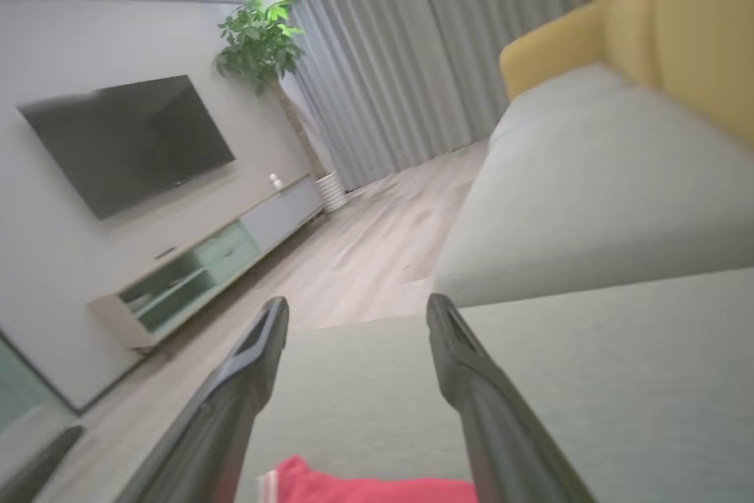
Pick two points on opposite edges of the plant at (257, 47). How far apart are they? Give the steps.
Physical span: about 65.5 cm
Edges: (226, 47), (299, 47)
Span in pixels = 299 - 226 = 73 px
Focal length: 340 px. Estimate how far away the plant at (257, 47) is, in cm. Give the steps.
Depth = focal length * physical span / span in pixels = 340 * 65.5 / 73 = 305.1 cm
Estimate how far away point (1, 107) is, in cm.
177.3
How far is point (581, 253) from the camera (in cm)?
53.5
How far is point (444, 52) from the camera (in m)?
3.24
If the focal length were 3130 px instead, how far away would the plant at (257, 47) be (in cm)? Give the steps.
Depth = focal length * physical span / span in pixels = 3130 * 65.5 / 73 = 2808.4 cm
